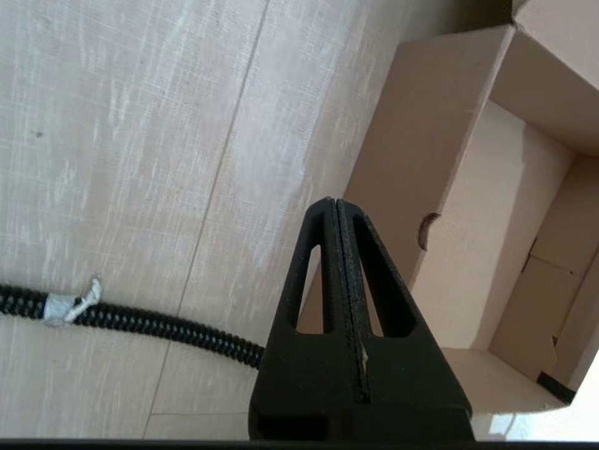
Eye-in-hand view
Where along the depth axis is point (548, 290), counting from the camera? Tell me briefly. Point (548, 290) sits 52.9 cm from the camera.
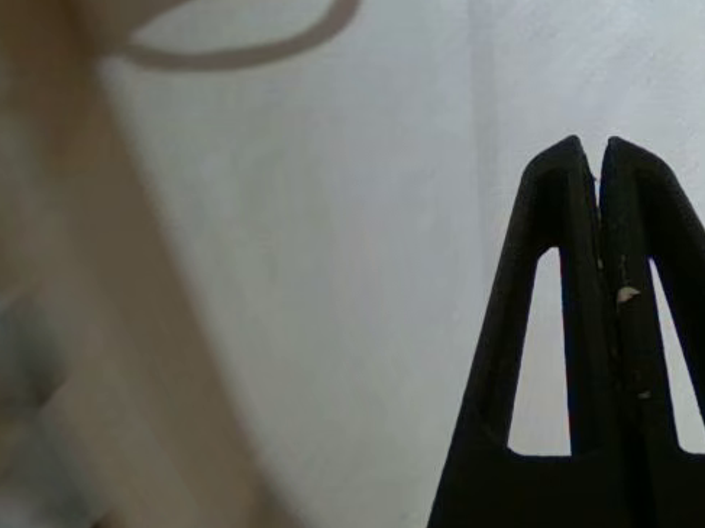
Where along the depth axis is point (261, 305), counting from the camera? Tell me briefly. Point (261, 305) sits 38.5 cm from the camera.
